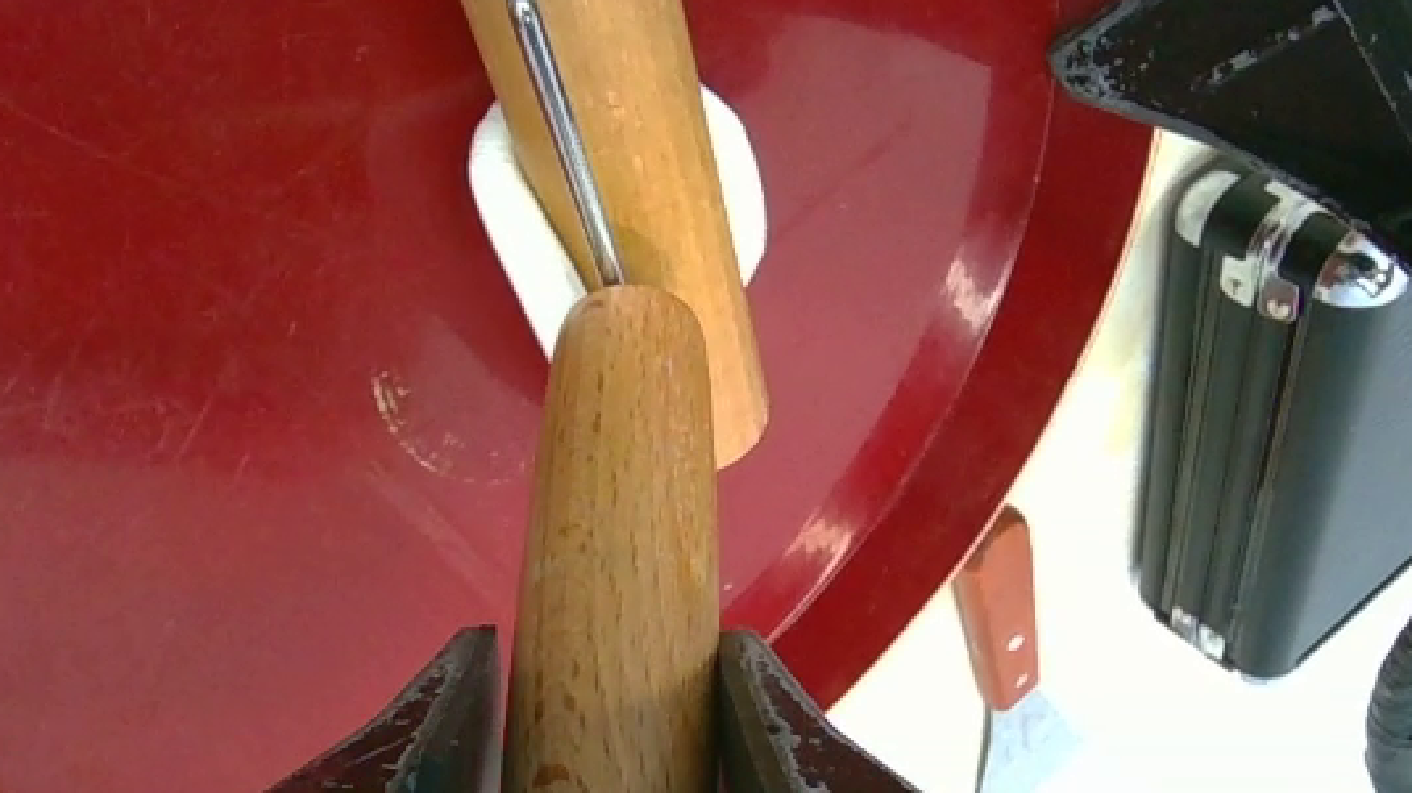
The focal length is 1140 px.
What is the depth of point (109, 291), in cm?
17.6
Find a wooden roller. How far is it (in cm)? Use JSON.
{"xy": [607, 752], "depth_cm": 12.2}
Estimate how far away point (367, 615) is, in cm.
24.2
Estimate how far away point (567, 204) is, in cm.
17.6
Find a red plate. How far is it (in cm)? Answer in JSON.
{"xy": [32, 362], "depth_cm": 17.6}
